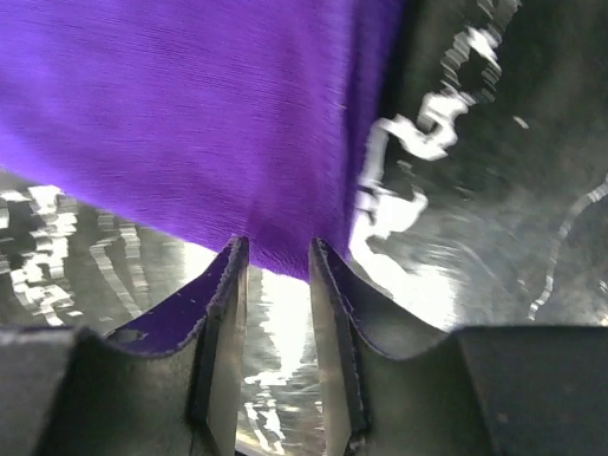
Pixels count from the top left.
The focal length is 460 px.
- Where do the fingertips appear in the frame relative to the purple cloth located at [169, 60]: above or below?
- Below.
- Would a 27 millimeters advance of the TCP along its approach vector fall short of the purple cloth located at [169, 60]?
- Yes.
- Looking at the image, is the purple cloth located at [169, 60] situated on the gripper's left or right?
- Left.
